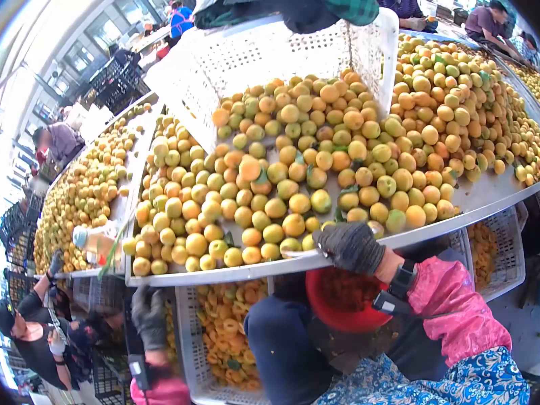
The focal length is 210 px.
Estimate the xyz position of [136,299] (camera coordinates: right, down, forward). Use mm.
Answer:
(-283, 197, 334)

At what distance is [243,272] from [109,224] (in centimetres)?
62.3

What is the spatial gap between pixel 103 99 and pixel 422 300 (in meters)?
2.898

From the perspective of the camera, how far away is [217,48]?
0.493m

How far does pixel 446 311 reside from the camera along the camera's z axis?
205mm

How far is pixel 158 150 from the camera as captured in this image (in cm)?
56.9

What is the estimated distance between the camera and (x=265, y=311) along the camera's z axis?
1.137ft

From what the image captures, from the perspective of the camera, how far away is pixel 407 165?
0.401 m

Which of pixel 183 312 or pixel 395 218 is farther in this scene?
pixel 183 312

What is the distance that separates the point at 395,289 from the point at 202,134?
1.924 ft

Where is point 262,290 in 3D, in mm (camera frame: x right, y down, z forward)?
(-23, 271, 600)

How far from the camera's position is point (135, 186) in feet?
2.073

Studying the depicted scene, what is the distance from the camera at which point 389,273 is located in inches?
11.54

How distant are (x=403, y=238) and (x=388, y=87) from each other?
362mm

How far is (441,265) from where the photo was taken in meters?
0.228

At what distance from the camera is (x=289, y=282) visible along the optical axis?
0.552 metres

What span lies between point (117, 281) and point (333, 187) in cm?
140.2

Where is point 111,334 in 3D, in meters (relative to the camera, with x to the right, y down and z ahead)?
(-0.876, 0.696, 0.704)

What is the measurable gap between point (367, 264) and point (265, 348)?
243 millimetres
